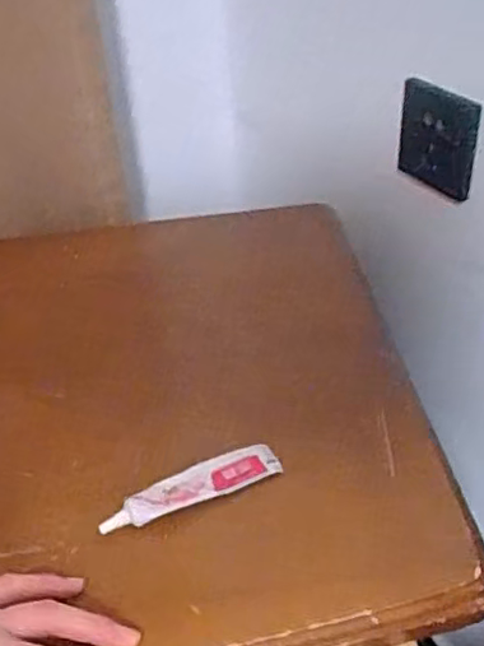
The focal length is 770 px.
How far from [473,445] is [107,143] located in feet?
1.844

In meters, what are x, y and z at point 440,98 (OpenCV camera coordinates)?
(0.165, -0.186, 0.643)

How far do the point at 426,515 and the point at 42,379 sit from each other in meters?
0.492

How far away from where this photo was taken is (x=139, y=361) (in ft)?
2.617

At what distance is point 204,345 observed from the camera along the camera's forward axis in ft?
2.534

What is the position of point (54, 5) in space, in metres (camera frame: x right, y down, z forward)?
(-0.186, -0.314, 0.789)

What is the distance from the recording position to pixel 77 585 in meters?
0.428

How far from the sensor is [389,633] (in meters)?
0.409

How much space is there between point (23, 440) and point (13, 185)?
35.2 cm

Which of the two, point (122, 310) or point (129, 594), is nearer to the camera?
point (129, 594)

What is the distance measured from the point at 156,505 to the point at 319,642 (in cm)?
12.5

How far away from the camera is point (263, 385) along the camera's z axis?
76.8 cm

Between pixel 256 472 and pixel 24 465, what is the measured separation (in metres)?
0.437

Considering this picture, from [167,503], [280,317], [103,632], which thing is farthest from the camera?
[280,317]

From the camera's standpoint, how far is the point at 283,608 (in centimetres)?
41.4

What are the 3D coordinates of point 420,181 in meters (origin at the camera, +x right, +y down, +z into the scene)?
(0.172, -0.135, 0.737)

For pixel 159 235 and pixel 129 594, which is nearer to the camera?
pixel 129 594

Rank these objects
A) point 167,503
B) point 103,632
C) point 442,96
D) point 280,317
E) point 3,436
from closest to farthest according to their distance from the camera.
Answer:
1. point 103,632
2. point 167,503
3. point 442,96
4. point 280,317
5. point 3,436

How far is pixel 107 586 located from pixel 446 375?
22.61 inches

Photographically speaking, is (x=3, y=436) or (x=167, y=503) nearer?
(x=167, y=503)

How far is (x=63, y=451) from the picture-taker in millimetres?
834

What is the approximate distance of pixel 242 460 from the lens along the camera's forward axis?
486 mm

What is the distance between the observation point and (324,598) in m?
0.416
